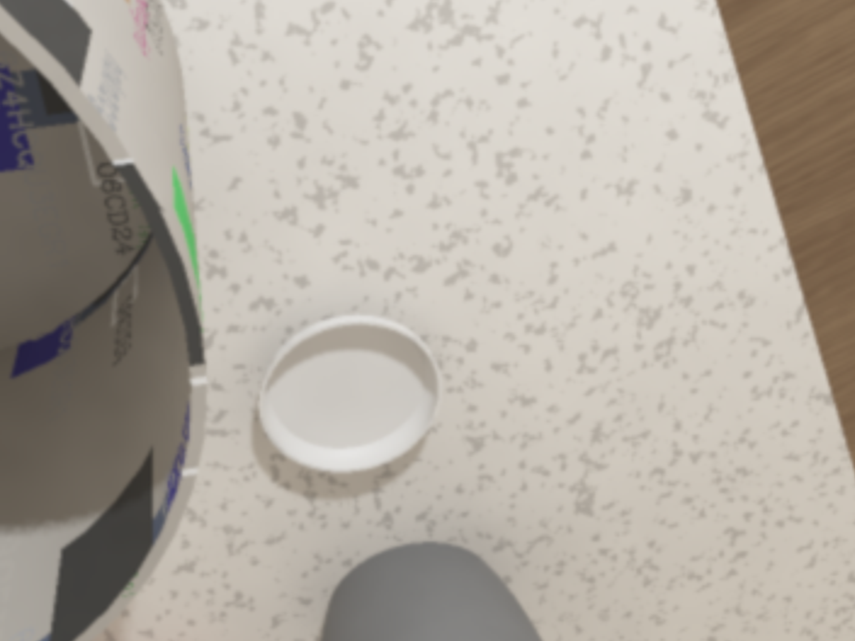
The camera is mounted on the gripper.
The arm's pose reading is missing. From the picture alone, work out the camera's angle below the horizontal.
56 degrees

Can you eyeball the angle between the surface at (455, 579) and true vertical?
10 degrees

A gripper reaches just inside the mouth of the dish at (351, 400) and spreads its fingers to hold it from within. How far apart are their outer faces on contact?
2.7 inches

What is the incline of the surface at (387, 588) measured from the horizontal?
80 degrees

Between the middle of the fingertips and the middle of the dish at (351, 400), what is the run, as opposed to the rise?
4.9 inches

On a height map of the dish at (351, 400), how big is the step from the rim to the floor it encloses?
0.4 inches

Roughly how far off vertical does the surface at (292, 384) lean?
90 degrees

